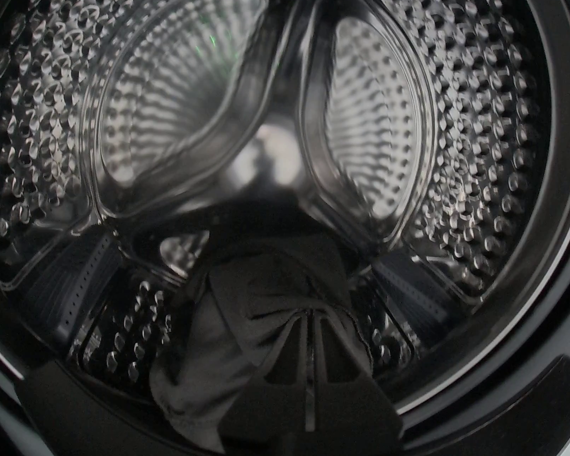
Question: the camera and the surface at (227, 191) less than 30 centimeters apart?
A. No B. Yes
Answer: B. Yes

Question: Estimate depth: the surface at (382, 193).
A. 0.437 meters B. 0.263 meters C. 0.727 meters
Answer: B. 0.263 meters

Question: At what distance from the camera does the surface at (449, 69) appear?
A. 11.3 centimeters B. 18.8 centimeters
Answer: A. 11.3 centimeters

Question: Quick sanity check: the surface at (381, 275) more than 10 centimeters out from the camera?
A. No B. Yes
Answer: B. Yes

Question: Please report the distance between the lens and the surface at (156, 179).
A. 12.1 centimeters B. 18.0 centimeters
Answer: B. 18.0 centimeters

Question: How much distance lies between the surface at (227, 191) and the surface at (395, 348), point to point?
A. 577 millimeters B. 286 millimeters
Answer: B. 286 millimeters

